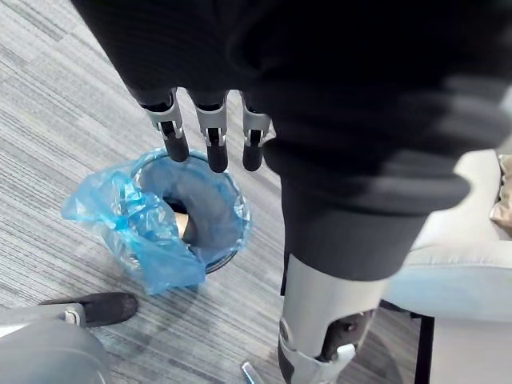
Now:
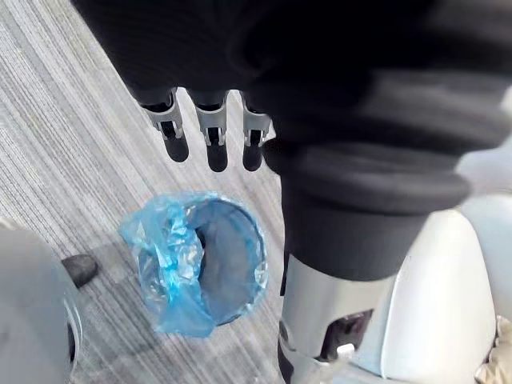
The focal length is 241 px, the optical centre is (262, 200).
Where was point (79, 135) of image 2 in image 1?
[7, 155]
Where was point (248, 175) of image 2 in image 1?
hidden
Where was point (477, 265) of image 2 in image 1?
hidden
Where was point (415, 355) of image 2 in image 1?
hidden
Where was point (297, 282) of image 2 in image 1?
on the gripper
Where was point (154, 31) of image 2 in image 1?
on the gripper
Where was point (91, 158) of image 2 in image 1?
[30, 172]
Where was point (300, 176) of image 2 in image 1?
on the gripper
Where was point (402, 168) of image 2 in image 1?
on the gripper
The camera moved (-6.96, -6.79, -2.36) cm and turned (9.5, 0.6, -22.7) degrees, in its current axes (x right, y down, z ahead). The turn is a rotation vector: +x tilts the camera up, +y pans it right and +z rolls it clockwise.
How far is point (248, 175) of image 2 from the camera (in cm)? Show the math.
In image 1: hidden, so can't triangulate
Depth ≈ 81.9 cm
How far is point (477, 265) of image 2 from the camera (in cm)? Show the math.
In image 1: hidden, so can't triangulate
Depth ≈ 89.9 cm
